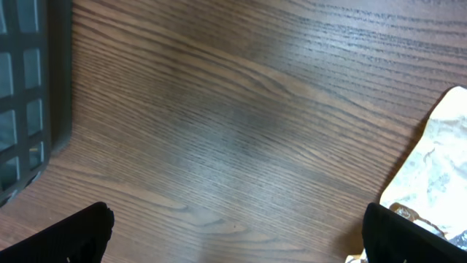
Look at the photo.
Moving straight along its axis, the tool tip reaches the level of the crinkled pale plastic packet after 3.2 inches.
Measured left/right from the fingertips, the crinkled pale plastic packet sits 6.2 inches to the right.
